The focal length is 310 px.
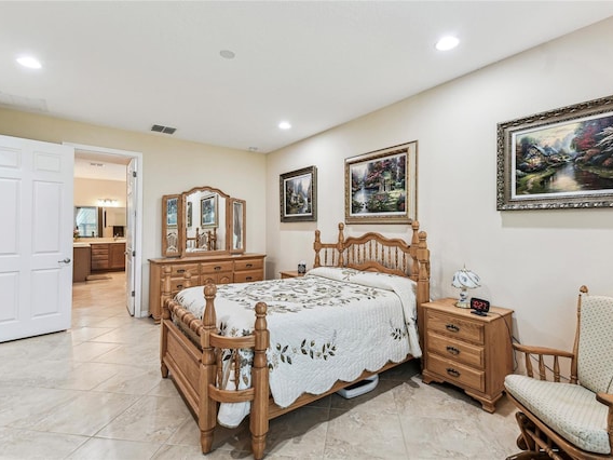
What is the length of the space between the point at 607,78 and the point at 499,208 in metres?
1.11

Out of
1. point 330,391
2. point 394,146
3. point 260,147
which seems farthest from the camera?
point 260,147

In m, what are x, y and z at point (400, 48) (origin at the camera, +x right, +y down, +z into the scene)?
(0.77, -1.47, 2.47)

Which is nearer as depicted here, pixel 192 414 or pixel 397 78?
pixel 192 414

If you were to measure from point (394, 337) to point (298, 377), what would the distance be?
1019 millimetres

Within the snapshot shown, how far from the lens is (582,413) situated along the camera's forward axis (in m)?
1.53

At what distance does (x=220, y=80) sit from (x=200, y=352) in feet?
8.24

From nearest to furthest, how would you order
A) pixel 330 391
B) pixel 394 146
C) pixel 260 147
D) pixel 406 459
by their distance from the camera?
pixel 406 459, pixel 330 391, pixel 394 146, pixel 260 147

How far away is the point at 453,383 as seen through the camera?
2.52m

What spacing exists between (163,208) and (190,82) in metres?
2.43

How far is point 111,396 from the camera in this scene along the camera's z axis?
2547 millimetres

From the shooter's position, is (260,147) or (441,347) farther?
(260,147)

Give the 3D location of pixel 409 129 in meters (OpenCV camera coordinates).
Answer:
(1.16, -1.13, 3.40)

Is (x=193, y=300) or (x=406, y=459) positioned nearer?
(x=406, y=459)

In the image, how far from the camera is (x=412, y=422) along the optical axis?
2.18 meters

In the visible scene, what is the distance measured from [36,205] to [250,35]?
11.4 ft

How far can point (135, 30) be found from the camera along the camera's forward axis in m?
2.32

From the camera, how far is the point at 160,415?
230cm

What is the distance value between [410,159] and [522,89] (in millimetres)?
1157

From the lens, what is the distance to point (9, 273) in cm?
370

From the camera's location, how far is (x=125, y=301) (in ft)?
18.7

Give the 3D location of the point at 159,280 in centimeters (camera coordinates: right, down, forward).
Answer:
(-214, 73, 453)

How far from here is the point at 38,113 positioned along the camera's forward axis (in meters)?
4.05
